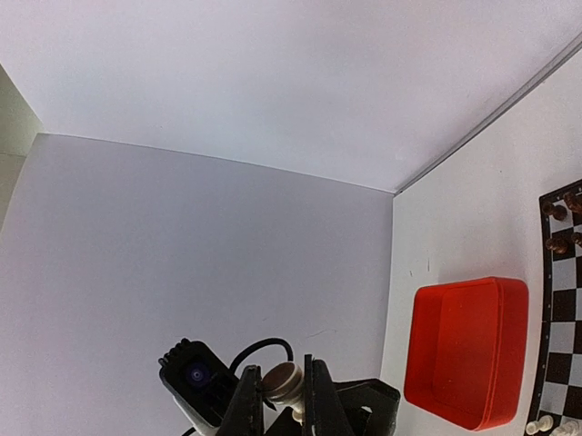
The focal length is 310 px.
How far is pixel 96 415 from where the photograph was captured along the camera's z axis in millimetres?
505

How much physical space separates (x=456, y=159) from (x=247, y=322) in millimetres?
517

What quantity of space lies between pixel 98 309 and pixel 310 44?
64.9 centimetres

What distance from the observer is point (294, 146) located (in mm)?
638

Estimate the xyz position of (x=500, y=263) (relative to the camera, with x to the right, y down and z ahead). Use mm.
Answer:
(289, 61, 347)

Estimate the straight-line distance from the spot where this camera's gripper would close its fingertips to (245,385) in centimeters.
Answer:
2.0

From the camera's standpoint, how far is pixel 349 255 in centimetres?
70.2

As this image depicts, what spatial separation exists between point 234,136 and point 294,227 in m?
0.240

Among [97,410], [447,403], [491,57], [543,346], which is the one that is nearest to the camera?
[543,346]

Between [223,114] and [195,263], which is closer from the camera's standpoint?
[223,114]

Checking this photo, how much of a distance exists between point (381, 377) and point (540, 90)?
24.18 inches

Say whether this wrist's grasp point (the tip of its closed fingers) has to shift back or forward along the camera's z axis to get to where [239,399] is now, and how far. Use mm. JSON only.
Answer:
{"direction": "back", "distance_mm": 23}

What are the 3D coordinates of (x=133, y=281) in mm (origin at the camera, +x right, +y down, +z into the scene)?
(-325, 135, 611)

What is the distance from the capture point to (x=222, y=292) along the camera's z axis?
0.636 meters

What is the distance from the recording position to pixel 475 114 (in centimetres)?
43.0

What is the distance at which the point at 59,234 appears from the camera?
608mm

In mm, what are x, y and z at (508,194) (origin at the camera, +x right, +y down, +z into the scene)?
(306, -32, 351)

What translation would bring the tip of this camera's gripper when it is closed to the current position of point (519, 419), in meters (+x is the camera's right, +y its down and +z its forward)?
(0.272, 0.180, 0.143)

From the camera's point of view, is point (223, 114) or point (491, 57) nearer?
point (491, 57)

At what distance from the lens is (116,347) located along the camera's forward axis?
563mm

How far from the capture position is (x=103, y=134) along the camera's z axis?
0.674m

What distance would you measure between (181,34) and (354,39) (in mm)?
241

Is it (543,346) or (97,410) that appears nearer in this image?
(543,346)

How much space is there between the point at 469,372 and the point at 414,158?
1.378 feet

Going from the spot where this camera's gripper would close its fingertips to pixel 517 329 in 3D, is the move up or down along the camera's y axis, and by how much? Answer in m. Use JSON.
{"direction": "down", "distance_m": 0.074}

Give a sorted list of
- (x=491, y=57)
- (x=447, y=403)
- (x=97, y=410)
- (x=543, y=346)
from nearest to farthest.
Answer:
1. (x=543, y=346)
2. (x=491, y=57)
3. (x=447, y=403)
4. (x=97, y=410)

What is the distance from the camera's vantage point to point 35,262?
0.578m
